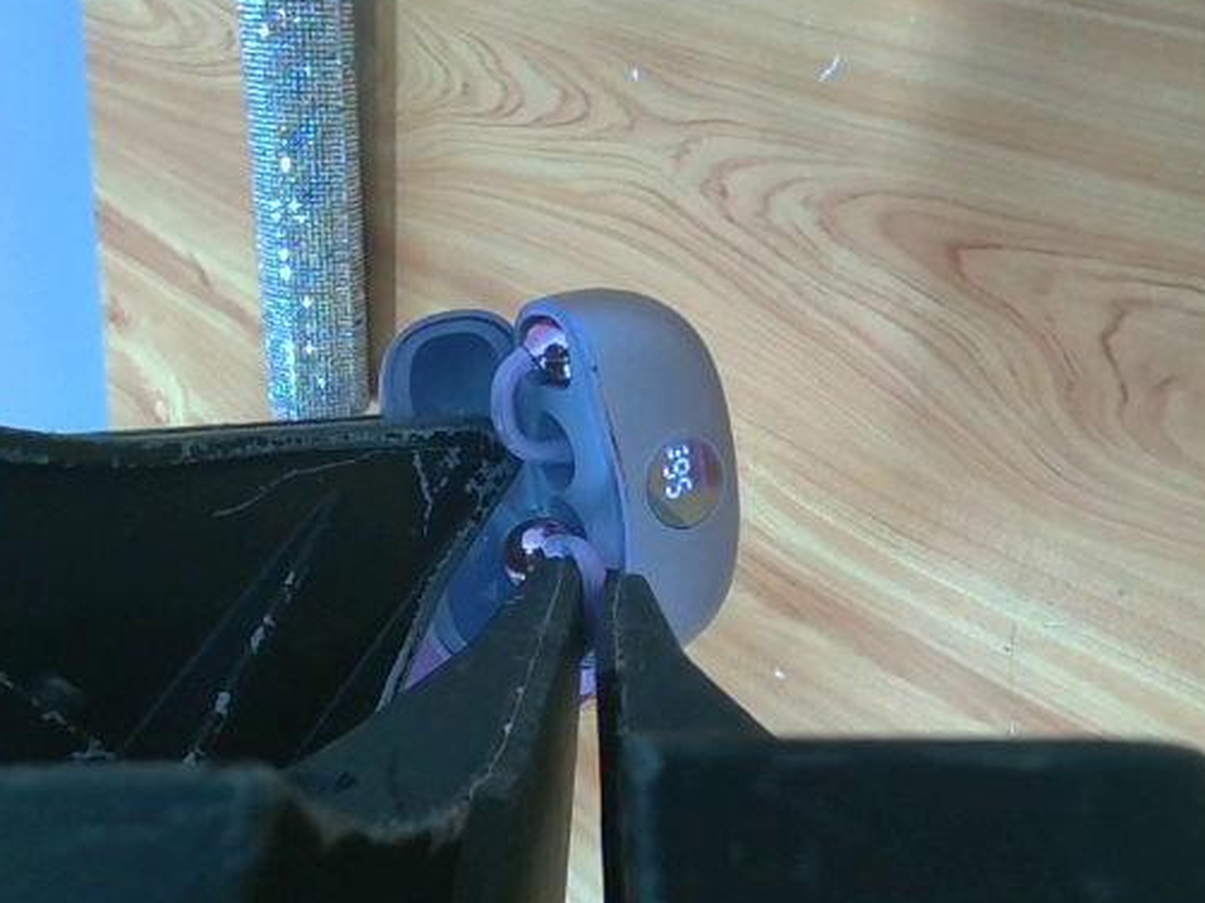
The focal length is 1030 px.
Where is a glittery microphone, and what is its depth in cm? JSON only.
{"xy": [286, 104], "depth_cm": 35.3}
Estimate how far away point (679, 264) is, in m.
0.305
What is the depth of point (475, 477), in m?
0.168
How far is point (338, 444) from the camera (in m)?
0.149
